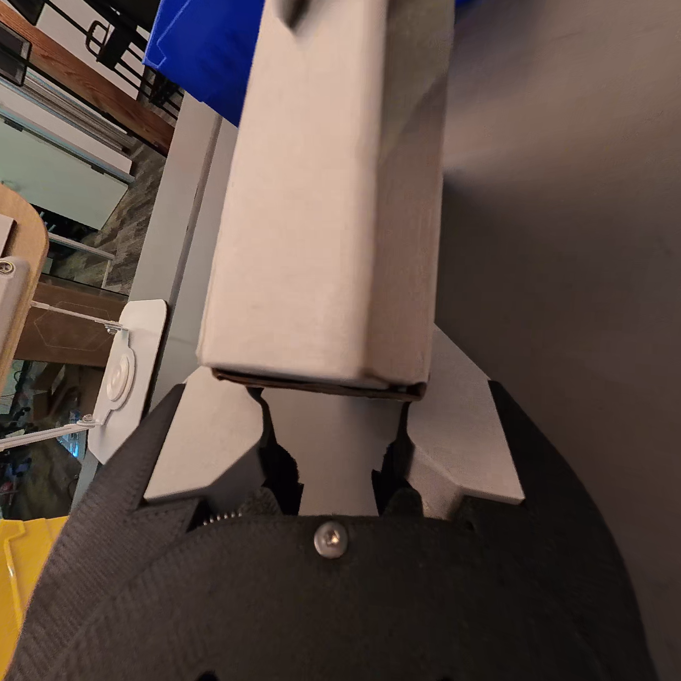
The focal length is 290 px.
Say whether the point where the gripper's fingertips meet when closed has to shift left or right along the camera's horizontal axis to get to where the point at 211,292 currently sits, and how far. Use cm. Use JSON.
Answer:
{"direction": "left", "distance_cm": 3.1}

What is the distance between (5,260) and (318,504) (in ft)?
1.073

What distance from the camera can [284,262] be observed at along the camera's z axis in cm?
6.5

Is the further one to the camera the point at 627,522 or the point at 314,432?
the point at 314,432

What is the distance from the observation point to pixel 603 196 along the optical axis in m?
0.126

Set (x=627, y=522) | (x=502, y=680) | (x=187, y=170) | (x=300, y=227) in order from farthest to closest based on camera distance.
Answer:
(x=187, y=170) > (x=627, y=522) > (x=300, y=227) > (x=502, y=680)

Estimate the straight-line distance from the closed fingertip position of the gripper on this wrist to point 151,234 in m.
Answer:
0.465

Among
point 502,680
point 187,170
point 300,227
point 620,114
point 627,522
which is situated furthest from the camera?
point 187,170

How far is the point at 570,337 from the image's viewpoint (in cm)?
12.2

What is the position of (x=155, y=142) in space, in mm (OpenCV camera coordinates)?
(-1537, -1646, 2373)

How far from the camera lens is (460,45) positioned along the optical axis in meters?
0.186

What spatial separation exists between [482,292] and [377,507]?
12.8cm

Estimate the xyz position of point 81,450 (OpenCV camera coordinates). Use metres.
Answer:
(-2.105, 0.890, 2.318)

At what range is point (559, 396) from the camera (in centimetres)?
12.1

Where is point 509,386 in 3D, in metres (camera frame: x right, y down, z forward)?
(0.078, 0.021, 0.132)

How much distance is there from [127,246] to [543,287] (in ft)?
12.410

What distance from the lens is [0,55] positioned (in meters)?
1.460

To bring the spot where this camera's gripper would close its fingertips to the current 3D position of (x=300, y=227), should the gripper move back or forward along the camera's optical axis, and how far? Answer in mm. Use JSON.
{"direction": "back", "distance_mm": 88}

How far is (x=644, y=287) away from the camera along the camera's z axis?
0.112 m

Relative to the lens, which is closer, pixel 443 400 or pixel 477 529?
pixel 477 529

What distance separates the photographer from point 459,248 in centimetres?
15.9

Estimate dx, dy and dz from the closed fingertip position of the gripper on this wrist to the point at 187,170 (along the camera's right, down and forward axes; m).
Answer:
(-0.230, -0.242, 0.277)

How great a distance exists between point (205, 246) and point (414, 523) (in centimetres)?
36.9

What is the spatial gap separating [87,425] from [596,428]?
1.722 feet

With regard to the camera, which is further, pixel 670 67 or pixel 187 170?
pixel 187 170

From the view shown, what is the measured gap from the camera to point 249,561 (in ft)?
0.156

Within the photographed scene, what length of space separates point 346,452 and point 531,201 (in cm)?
16.8
